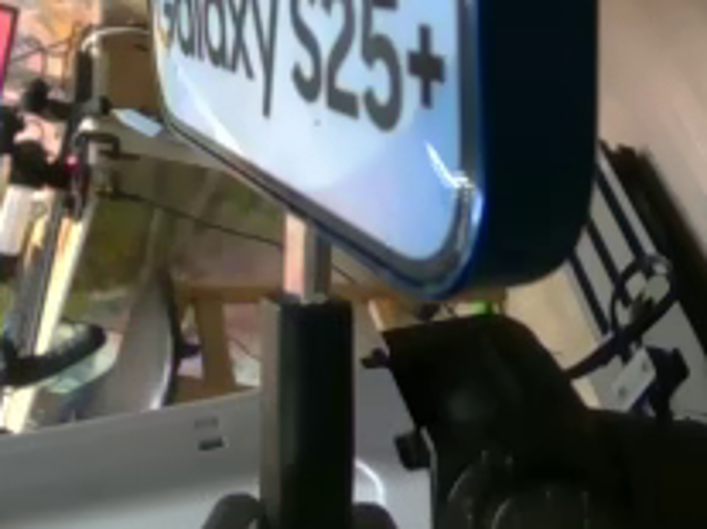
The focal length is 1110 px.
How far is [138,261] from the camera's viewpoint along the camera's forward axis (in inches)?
89.73

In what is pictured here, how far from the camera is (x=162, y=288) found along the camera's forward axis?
2.13 metres

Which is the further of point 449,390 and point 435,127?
point 449,390

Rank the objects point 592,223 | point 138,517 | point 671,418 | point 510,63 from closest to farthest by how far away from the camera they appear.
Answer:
point 510,63 < point 138,517 < point 671,418 < point 592,223

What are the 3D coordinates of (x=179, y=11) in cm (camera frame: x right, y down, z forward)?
(-1.7, -2.4, 10.3)

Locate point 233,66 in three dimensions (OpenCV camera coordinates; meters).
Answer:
(-0.010, -0.016, 0.090)

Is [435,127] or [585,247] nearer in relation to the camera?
[435,127]

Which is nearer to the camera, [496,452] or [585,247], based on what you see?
[496,452]

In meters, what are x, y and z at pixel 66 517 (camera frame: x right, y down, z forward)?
(-0.088, 0.077, 0.345)

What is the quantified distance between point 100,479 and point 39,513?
21 mm

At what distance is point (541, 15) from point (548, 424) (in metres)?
0.34

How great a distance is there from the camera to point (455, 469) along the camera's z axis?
373mm

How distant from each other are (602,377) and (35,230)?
6.213 ft

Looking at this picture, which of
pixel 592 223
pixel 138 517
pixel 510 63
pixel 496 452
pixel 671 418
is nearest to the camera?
pixel 510 63

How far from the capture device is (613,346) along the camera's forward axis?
1.713ft

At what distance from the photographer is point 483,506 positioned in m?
0.38

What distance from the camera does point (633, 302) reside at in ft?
1.71

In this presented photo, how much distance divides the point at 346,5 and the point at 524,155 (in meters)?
0.02

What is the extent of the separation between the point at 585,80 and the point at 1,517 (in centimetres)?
32.2

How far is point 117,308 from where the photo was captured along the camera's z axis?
227.4cm

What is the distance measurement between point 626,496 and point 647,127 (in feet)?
0.75

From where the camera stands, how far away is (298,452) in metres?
0.09

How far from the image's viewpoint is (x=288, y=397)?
0.09 metres
